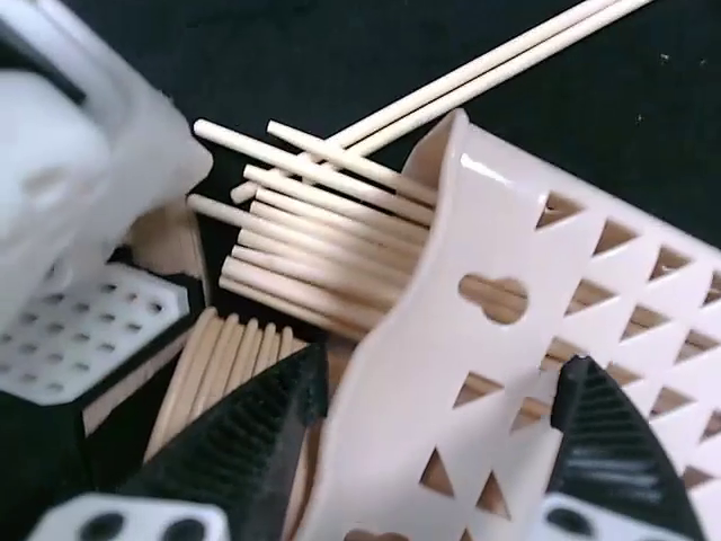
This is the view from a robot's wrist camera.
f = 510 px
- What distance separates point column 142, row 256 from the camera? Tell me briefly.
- Point column 142, row 256 sits about 6.6 inches away.
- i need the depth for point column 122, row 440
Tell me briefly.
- 7.2 inches.
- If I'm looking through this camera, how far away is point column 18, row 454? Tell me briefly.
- That's 6.9 inches.
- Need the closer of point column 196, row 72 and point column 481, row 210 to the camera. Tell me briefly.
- Should be point column 481, row 210.
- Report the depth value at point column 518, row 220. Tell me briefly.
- 5.4 inches, roughly.
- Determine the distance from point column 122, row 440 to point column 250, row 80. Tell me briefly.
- Approximately 5.3 inches.
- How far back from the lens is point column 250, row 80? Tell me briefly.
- Maybe 6.9 inches.
